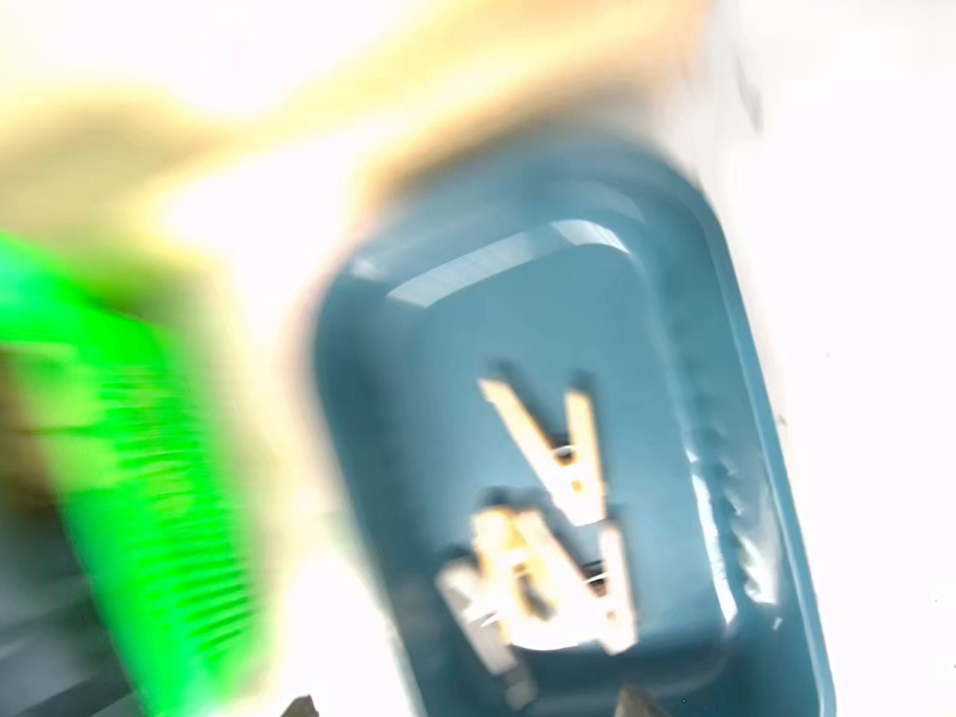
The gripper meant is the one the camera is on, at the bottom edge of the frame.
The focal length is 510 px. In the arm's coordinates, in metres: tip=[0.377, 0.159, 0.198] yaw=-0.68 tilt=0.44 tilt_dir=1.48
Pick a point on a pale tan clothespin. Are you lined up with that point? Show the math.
Pale tan clothespin: pixel (573, 483)
Spot straight below the gripper: (546, 497)
Offset right in the image: about 0.014 m
Offset up in the image: about 0.009 m
Image right, in the arm's axes = (cos(yaw), sin(yaw)) = (cos(-0.68), sin(-0.68)) = (0.778, -0.629)
Image up, in the arm's axes = (-sin(yaw), cos(yaw)) = (0.629, 0.778)
Move = offset right * image right + offset up * image up = 0.014 * (0.778, -0.629) + 0.009 * (0.629, 0.778) = (0.017, -0.002) m
Goal = tip + move = (0.377, 0.159) + (0.017, -0.002) = (0.394, 0.157) m
Distance to move = sqrt(0.017^2 + (-0.002)^2) = 0.017 m
Lined up (within 0.02 m)? 0.017 < 0.02, so yes
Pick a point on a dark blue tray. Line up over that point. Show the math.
Dark blue tray: pixel (548, 270)
Spot straight below the gripper: (546, 497)
Offset right in the image: about -0.001 m
Offset up in the image: about 0.108 m
Image right, in the arm's axes = (cos(yaw), sin(yaw)) = (cos(-0.68), sin(-0.68)) = (0.778, -0.629)
Image up, in the arm's axes = (-sin(yaw), cos(yaw)) = (0.629, 0.778)
Move = offset right * image right + offset up * image up = -0.001 * (0.778, -0.629) + 0.108 * (0.629, 0.778) = (0.067, 0.085) m
Goal = tip + move = (0.377, 0.159) + (0.067, 0.085) = (0.444, 0.244) m
Distance to move = sqrt(0.067^2 + 0.085^2) = 0.108 m
Already lined up (within 0.02 m)? 0.108 >= 0.02, so no
